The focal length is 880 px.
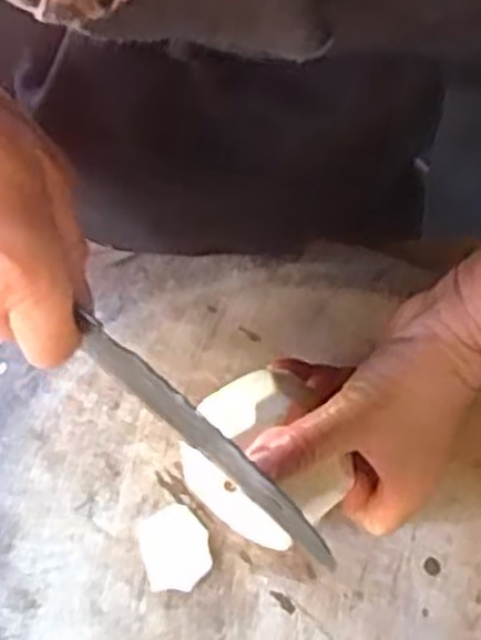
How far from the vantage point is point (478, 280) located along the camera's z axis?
0.351 m

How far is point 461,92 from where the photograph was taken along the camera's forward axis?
0.338 m

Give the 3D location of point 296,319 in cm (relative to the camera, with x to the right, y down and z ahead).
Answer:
(2.8, 0.1, 45.3)

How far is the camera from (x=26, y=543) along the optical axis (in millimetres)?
398

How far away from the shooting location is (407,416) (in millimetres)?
355

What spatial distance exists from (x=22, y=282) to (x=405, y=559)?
0.243 metres

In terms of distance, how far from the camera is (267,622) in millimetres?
397

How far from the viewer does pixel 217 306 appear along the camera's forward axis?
1.475 ft

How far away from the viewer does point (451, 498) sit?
0.426m

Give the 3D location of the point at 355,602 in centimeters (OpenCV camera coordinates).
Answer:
(5.5, 13.5, 40.6)

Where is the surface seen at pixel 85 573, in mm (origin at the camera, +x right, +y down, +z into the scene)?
(-72, 118, 396)

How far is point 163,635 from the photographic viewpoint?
1.276 feet

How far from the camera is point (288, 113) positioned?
33.1cm
